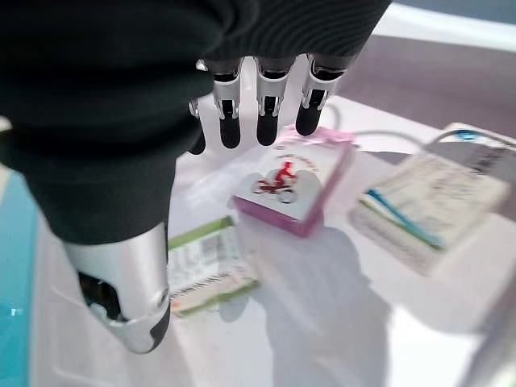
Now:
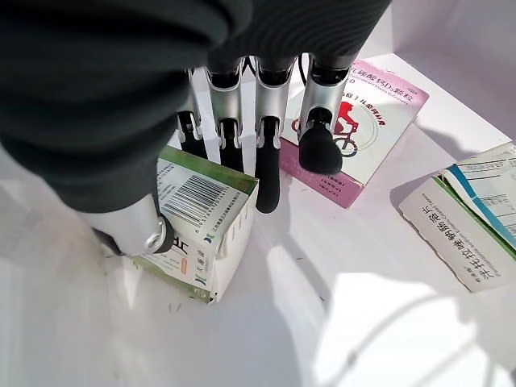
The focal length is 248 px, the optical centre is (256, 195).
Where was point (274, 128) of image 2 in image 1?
moved
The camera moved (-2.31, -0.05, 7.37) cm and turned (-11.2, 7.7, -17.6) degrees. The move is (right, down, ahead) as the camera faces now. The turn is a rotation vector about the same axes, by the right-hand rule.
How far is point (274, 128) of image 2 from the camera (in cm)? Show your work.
In image 1: it moved, so can't triangulate
Depth ≈ 14.4 cm
